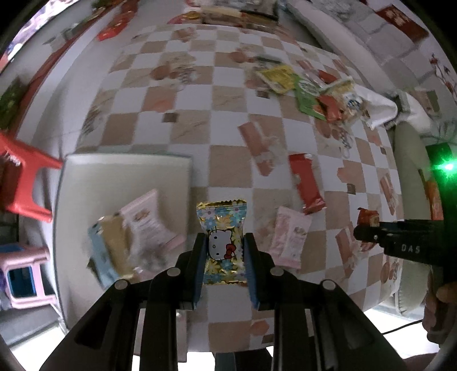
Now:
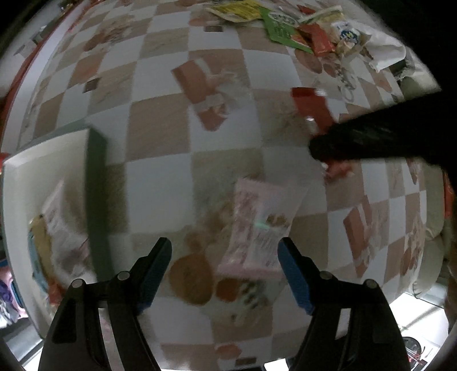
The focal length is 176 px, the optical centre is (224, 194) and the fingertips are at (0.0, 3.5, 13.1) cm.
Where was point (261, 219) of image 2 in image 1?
[291, 229]
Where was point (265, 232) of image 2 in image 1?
[293, 236]
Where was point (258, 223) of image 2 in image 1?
[290, 231]
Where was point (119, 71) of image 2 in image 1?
[195, 115]
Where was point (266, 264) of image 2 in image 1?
[293, 256]
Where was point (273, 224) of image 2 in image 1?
[297, 232]
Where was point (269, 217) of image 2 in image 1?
[295, 228]
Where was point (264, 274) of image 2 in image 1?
[291, 263]
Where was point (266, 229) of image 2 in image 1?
[293, 235]
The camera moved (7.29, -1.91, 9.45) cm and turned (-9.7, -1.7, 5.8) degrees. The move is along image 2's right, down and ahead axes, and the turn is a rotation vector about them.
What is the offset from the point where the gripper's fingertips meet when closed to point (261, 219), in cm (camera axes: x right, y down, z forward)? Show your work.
Same point in image 1: (291, 229)
Lens distortion: too large to triangulate
Estimated depth ≈ 13.3 cm
Right of the camera = (x − centre x) × depth / focal length = (261 − 224) × 13.3 / 176 = 2.8 cm
Down from the camera = (y − centre y) × depth / focal length = (219 − 194) × 13.3 / 176 = 1.9 cm
Offset = (right, down, depth) − fingertips = (2.8, 1.9, 13.3) − (0.0, 3.5, 13.1) = (2.8, -1.6, 0.2) cm
Would closing now pinch that exact spot? maybe
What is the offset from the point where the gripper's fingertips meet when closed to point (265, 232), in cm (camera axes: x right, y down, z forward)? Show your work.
Same point in image 1: (293, 236)
Lens distortion: too large to triangulate
Estimated depth ≈ 13.1 cm
Right of the camera = (x − centre x) × depth / focal length = (265 − 224) × 13.1 / 176 = 3.1 cm
Down from the camera = (y − centre y) × depth / focal length = (232 − 194) × 13.1 / 176 = 2.8 cm
Offset = (right, down, depth) − fingertips = (3.1, 2.8, 13.1) − (0.0, 3.5, 13.1) = (3.1, -0.7, 0.0) cm
Would closing now pinch that exact spot? maybe
